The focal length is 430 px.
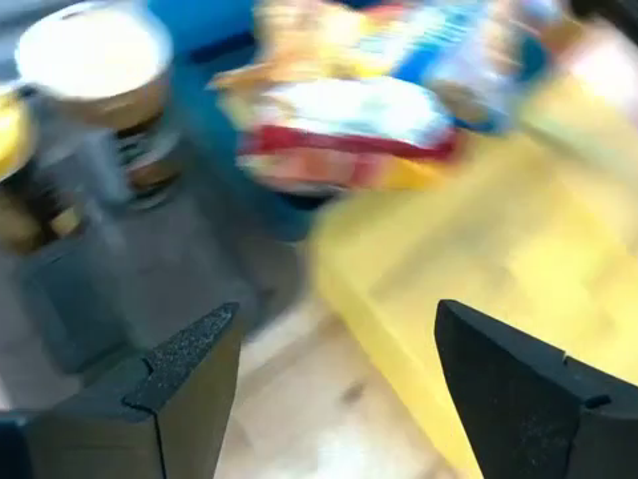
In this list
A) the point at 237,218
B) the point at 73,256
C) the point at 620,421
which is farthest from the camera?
the point at 237,218

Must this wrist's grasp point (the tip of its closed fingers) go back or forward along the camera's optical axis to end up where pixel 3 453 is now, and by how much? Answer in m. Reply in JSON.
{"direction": "back", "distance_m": 0.075}

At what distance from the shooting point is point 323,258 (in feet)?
0.984

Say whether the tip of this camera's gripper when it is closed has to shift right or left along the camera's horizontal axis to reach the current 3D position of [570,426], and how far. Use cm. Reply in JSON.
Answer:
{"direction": "right", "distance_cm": 3.0}

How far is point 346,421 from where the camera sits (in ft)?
0.872

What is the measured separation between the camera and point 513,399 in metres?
0.074

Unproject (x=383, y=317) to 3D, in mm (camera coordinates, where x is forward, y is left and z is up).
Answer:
(296, -44, -53)

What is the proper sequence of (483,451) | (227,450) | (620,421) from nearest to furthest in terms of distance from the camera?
1. (620,421)
2. (483,451)
3. (227,450)

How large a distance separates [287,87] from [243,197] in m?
0.068

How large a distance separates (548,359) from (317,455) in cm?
21.4

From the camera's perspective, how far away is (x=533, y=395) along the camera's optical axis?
0.069m

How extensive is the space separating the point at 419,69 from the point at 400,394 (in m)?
0.206

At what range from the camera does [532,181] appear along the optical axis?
372 millimetres

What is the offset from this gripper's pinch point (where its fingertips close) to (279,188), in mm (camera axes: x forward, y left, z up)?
(123, 27, 48)

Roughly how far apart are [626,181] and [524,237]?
12.9cm

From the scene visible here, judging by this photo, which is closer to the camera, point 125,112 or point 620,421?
point 620,421

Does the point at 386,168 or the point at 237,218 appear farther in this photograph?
the point at 237,218

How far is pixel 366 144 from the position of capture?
0.700ft

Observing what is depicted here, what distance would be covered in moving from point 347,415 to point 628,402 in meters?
0.226

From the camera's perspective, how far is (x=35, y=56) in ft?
0.608

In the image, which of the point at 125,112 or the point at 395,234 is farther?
the point at 395,234

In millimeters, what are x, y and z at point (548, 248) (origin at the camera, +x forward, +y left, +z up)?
(350, -182, -7)

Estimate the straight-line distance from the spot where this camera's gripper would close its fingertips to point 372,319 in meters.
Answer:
0.190

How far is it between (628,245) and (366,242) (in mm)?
229

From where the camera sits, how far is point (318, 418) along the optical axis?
263 mm

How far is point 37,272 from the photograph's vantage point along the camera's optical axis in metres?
0.179

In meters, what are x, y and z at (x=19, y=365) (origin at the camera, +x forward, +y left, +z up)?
(0.238, 0.173, -0.072)
